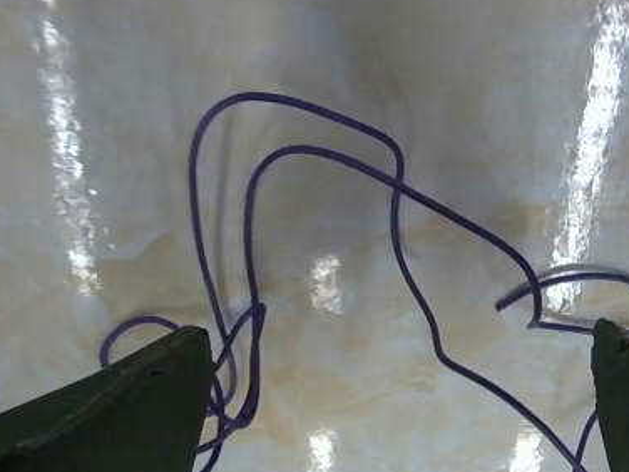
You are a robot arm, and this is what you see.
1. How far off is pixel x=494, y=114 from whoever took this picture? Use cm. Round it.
15 centimetres
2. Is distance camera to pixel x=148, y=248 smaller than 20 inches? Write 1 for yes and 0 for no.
1
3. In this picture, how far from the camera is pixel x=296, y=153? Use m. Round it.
0.16 metres
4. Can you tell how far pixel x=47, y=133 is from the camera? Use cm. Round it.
16 centimetres
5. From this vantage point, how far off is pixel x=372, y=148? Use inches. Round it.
6 inches
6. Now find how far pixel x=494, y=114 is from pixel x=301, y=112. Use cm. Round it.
5 centimetres
